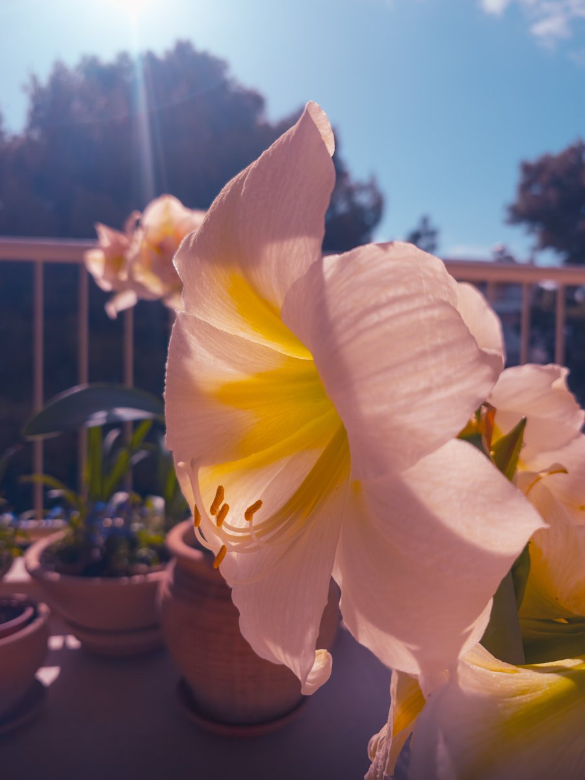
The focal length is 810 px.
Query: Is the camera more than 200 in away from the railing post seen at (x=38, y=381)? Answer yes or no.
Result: no
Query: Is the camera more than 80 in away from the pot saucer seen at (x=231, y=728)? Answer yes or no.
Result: no
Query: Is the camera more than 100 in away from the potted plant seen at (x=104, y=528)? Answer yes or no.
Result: no
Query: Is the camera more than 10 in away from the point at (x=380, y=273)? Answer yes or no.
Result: yes
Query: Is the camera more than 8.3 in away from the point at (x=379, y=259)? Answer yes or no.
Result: yes
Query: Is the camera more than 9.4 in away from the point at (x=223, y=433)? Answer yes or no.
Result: yes
